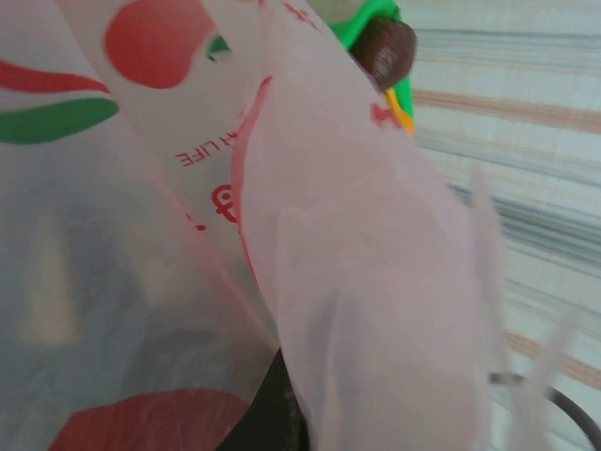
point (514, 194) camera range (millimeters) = 788
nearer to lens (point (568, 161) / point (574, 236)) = point (568, 161)
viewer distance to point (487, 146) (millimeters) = 716
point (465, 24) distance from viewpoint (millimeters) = 538
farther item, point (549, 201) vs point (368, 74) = point (549, 201)
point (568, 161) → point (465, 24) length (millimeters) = 312
